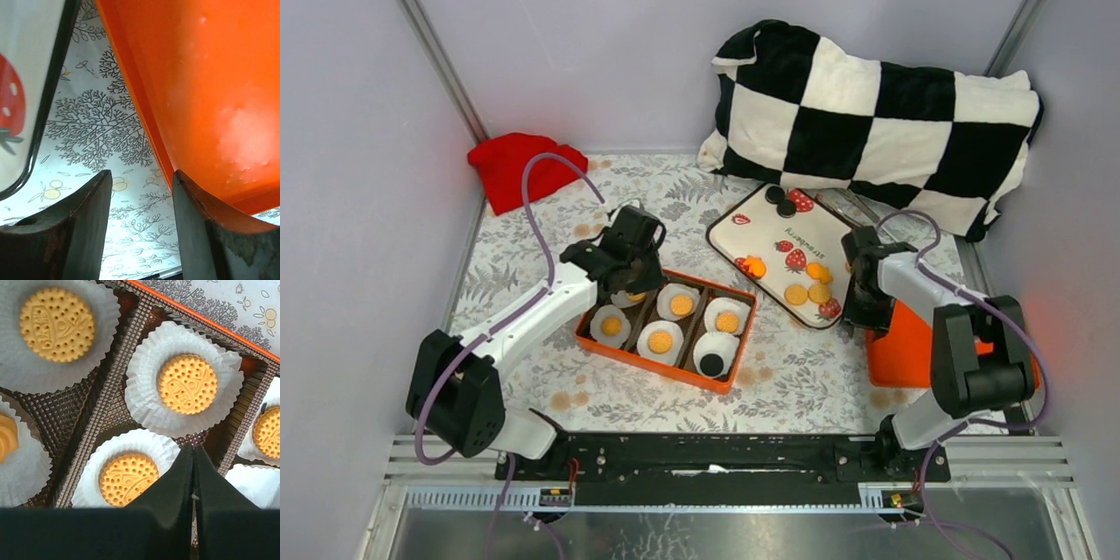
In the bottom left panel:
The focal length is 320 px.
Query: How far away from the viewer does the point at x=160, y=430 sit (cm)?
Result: 25.7 centimeters
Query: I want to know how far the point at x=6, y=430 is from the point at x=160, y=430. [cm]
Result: 10.9 centimeters
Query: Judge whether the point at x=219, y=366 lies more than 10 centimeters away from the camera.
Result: yes
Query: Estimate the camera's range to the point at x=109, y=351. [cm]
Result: 22.3 centimeters
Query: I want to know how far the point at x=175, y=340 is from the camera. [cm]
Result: 24.1 centimeters
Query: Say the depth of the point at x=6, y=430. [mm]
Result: 239 millimeters
